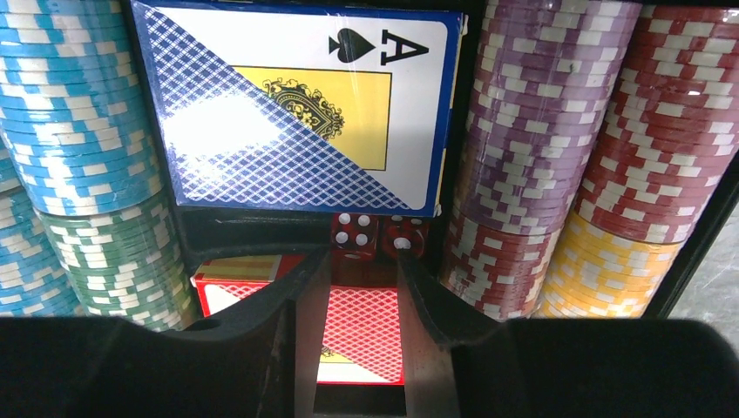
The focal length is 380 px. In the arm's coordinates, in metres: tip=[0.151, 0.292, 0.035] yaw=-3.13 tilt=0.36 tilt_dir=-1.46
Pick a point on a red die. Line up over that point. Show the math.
Red die: at (355, 228)
Spot straight below the gripper: (361, 254)
Gap right in the image: about -0.003 m
Gap up in the image: about 0.011 m
Image right, in the arm's axes = (cos(yaw), sin(yaw)) = (cos(-3.13), sin(-3.13)) = (-1.000, -0.012)
Image up, in the arm's axes = (-sin(yaw), cos(yaw)) = (0.012, -1.000)
Move = gap right * image right + gap up * image up = -0.003 * (-1.000, -0.012) + 0.011 * (0.012, -1.000) = (0.003, -0.011) m
Goal = tip + move = (0.151, 0.292) + (0.003, -0.011) = (0.154, 0.281) m
Length of the move = sqrt(0.003^2 + (-0.011)^2) = 0.011 m
Lined up already (within 0.02 m)? 0.011 < 0.02, so yes
